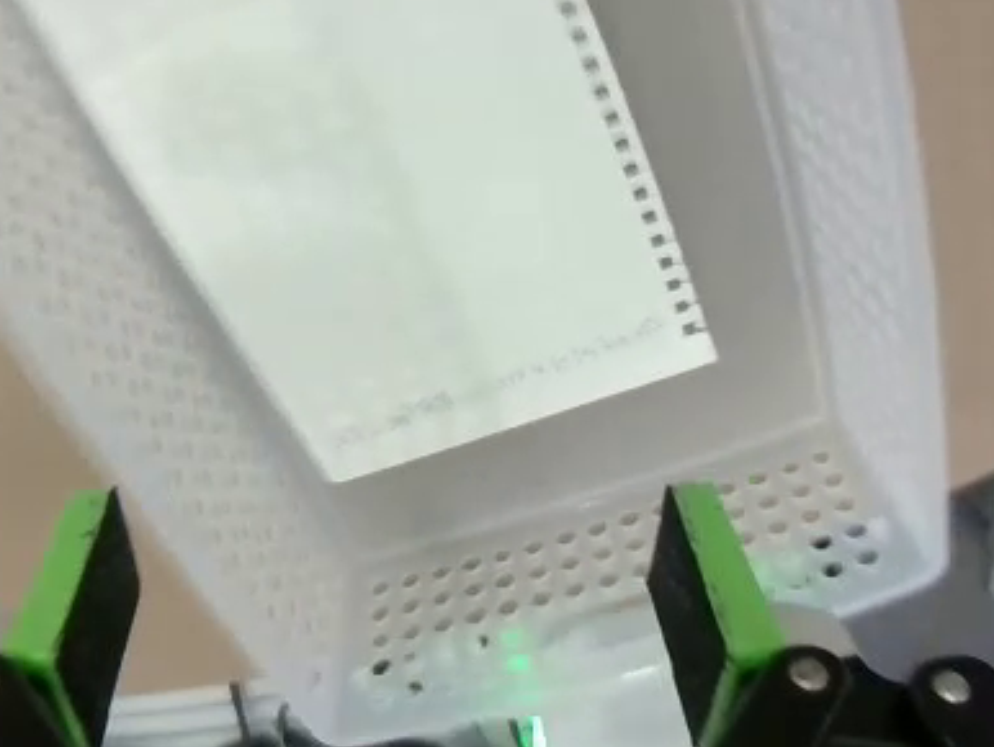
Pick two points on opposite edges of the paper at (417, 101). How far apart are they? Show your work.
True size ≈ 13.7 cm
Endpoints: (174, 249), (582, 2)
Size in the image = √((582 − 174)² + (249 − 2)²) = 477 px
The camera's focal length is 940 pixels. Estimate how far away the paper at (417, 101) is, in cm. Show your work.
Depth = focal length × true size ÷ size in the image = 940 × 13.7 ÷ 477 = 27.0 cm
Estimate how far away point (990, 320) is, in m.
0.296
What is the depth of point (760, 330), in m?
0.296
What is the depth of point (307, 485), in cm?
32.4
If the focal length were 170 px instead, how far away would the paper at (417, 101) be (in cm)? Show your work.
Depth = focal length × true size ÷ size in the image = 170 × 13.7 ÷ 477 = 4.9 cm
